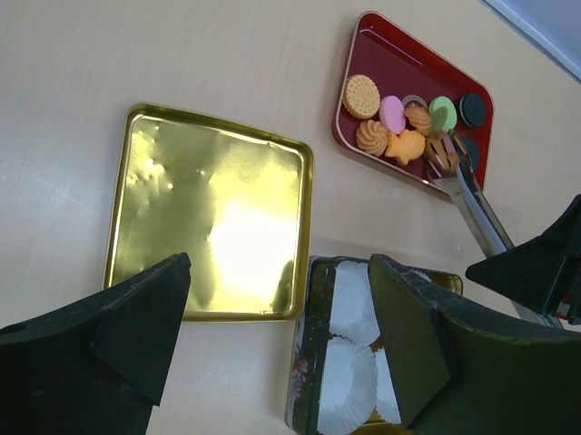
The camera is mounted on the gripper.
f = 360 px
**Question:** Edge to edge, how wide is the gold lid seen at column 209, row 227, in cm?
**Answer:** ~17.6 cm

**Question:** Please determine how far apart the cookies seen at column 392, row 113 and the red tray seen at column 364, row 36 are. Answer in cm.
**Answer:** ~9.6 cm

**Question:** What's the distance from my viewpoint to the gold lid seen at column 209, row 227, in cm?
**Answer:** ~31.4 cm

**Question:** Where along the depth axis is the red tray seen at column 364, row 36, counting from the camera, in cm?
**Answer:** ~40.8 cm

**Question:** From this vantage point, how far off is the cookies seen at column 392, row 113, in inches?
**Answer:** ~15.9 in

